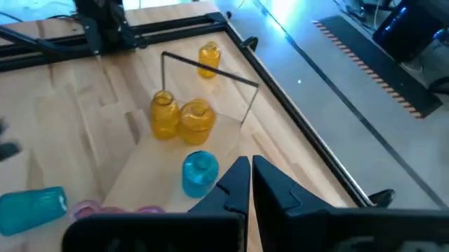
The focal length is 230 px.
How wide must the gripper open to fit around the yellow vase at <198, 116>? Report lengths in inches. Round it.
3
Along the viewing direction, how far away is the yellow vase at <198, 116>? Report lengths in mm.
428
